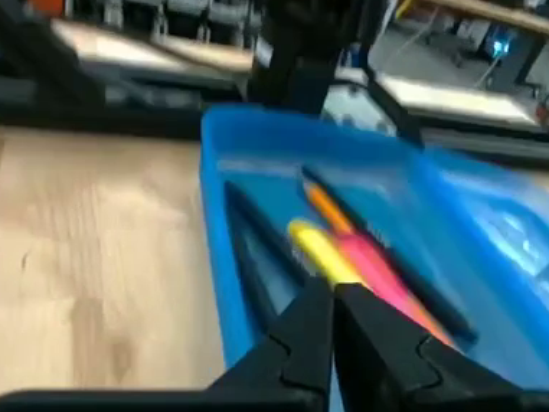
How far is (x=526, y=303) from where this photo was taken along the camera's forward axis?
208 mm

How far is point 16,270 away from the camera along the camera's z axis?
19.0 centimetres

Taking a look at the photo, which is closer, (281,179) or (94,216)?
(94,216)

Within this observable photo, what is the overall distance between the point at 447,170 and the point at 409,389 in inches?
11.50

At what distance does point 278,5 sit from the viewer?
28.5 cm

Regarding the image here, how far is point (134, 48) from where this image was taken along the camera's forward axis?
0.402 metres

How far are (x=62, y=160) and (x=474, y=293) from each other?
227 mm

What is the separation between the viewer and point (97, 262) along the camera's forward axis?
0.204 m

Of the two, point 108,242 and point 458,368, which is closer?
point 458,368

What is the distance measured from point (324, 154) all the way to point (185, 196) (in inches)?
3.80

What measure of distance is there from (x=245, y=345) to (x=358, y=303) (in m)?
0.070

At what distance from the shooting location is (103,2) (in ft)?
5.694

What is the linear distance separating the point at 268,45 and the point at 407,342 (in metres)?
0.263

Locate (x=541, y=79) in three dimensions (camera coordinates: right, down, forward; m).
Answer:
(2.222, -1.051, 3.857)

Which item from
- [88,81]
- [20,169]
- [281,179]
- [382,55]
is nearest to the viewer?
[20,169]

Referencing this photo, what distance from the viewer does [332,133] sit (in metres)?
0.296

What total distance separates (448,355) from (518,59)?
320.1 cm

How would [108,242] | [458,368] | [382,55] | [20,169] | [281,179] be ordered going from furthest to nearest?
[382,55] → [281,179] → [20,169] → [108,242] → [458,368]

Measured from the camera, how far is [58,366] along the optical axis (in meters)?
0.162

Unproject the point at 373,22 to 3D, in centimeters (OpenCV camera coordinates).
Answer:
(6.2, -11.5, 29.4)

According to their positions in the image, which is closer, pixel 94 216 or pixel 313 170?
pixel 94 216

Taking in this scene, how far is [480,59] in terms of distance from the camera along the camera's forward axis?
4168 millimetres

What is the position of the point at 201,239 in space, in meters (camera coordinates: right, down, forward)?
(-0.036, 0.017, 0.234)
